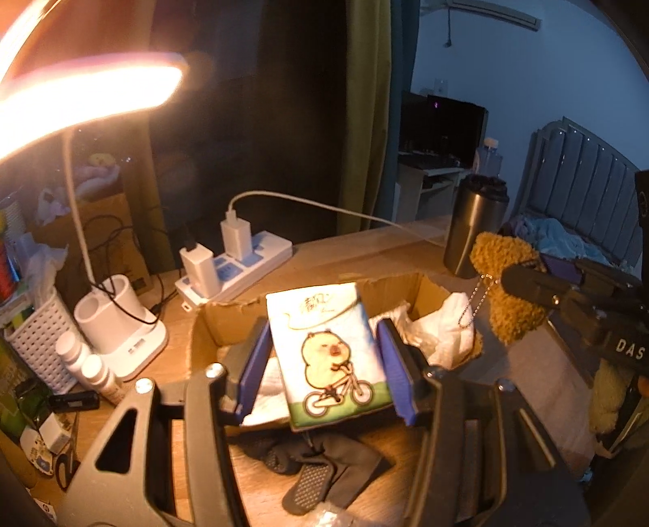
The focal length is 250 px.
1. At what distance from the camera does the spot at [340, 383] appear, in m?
About 0.094 m from the camera.
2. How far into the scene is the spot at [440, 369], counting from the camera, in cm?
Roughly 7.6 cm.
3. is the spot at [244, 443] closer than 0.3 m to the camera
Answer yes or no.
Yes
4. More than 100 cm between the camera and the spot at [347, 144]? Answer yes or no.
No
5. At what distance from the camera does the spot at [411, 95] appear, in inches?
Roughly 47.3 in.
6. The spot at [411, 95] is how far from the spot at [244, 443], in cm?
168.0 cm
